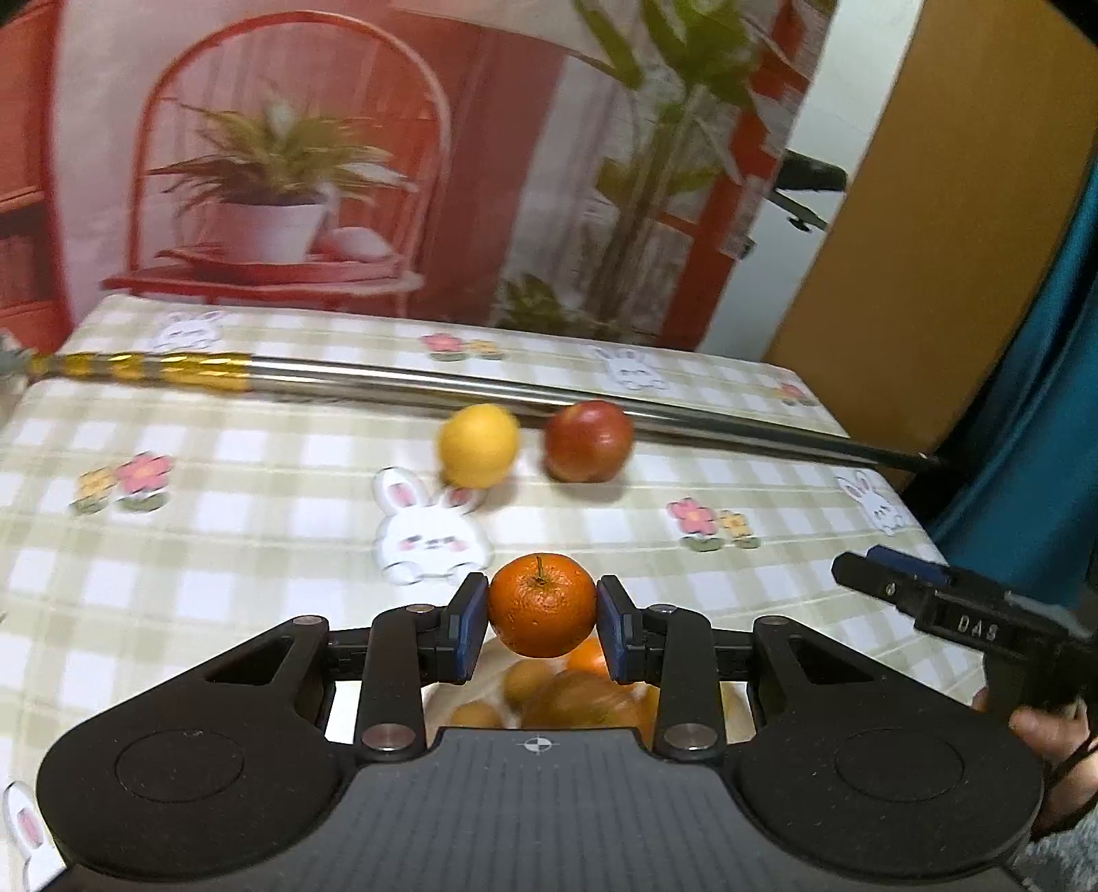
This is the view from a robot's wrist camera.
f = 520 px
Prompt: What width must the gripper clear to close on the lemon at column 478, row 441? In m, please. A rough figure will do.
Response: 0.05

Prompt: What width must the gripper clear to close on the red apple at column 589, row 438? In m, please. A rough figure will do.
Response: 0.06

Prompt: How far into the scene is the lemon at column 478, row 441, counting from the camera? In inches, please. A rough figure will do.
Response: 13

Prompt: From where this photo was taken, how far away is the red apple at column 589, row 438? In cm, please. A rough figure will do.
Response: 36

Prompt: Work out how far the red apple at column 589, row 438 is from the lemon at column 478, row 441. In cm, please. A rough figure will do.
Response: 8

